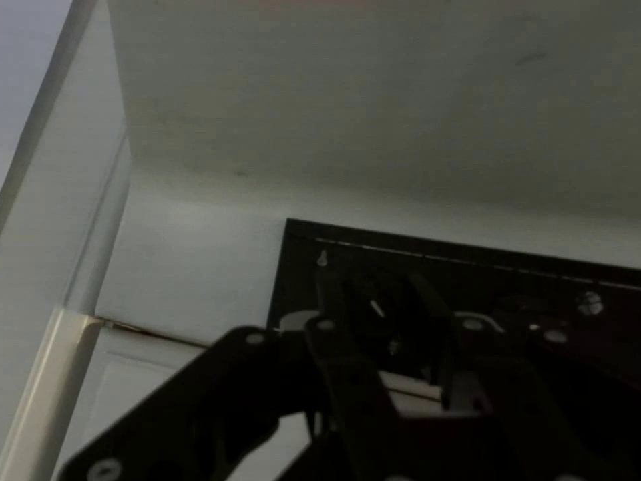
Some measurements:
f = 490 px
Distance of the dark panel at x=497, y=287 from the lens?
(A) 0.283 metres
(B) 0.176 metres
B
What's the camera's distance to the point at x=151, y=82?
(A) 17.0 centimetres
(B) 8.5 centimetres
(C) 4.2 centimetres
A
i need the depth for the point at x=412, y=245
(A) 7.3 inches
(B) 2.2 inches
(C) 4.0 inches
A
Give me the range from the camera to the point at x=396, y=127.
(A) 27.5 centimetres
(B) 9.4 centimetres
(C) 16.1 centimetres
C
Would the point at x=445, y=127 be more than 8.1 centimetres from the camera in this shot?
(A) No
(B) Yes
B
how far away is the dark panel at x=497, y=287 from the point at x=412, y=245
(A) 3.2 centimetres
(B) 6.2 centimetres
A
